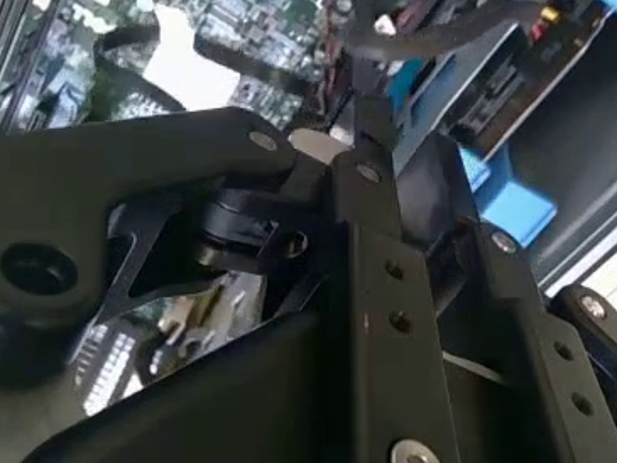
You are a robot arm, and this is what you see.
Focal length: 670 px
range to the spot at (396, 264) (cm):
9.3
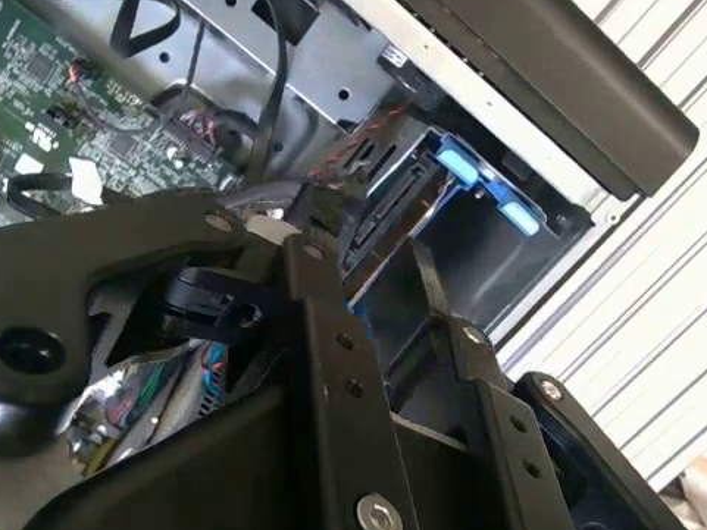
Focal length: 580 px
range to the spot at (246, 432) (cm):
7.6
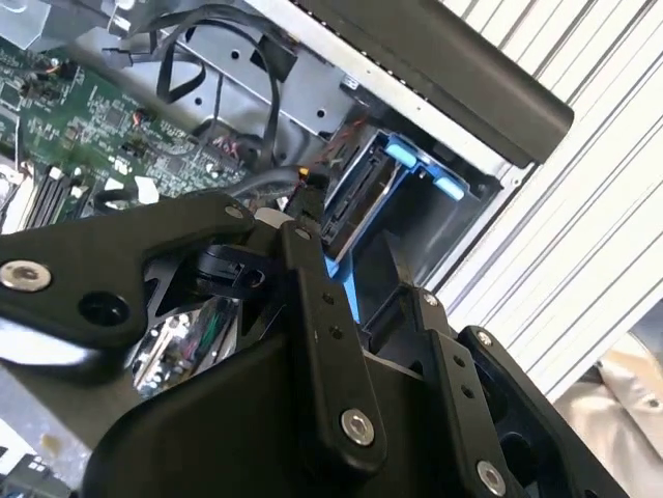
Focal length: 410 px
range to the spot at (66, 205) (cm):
32.9
